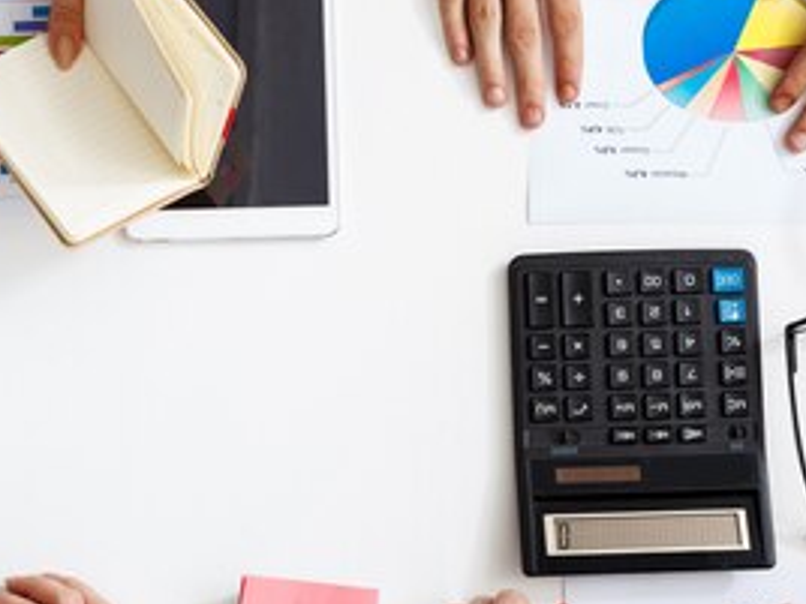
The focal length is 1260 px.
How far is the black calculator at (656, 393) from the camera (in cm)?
92.3
